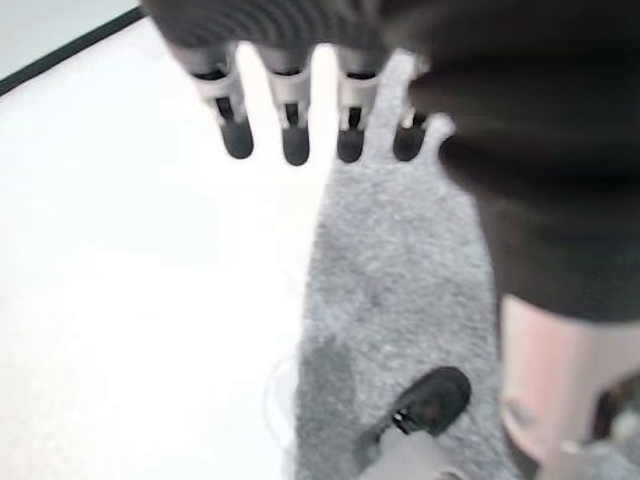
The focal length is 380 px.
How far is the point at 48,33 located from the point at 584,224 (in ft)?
3.90

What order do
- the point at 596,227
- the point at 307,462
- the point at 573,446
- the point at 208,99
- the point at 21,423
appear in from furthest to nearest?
the point at 21,423, the point at 307,462, the point at 208,99, the point at 573,446, the point at 596,227

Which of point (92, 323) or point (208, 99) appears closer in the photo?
point (208, 99)

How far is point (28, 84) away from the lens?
946mm

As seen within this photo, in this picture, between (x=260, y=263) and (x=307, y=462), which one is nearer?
(x=307, y=462)

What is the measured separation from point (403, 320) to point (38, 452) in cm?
61.5

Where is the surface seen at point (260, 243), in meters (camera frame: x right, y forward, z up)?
(-0.106, 0.679, -0.007)

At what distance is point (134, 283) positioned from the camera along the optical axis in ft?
2.26

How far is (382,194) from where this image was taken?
26.70 inches

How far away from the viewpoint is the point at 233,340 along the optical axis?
61.9 centimetres

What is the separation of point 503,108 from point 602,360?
0.04 m

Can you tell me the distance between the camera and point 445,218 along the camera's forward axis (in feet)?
2.12

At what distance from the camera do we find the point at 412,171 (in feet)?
2.26

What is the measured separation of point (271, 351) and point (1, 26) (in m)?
0.93

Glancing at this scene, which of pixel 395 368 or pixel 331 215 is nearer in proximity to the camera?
pixel 395 368

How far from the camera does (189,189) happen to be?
750mm

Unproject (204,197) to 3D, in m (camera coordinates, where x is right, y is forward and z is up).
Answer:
(-0.222, 0.737, 0.082)

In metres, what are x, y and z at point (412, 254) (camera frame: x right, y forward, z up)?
(0.154, 0.626, -0.025)

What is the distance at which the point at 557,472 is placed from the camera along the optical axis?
0.300ft

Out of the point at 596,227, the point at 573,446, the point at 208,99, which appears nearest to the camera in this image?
the point at 596,227

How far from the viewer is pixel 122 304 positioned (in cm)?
67.8

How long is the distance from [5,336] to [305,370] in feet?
1.84

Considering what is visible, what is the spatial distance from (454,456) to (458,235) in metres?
0.33
